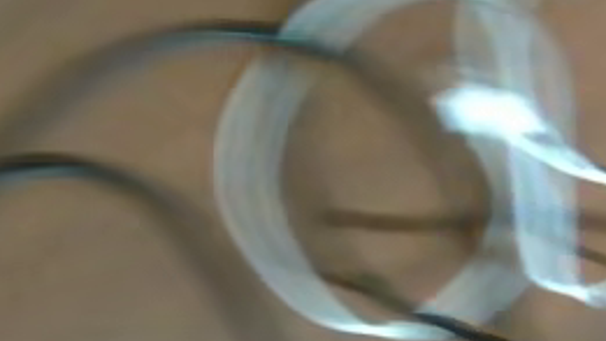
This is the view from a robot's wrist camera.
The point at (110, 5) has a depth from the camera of 0.26 meters.
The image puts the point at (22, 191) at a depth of 0.25 meters.
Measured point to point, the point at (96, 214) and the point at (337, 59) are 0.10 meters apart.
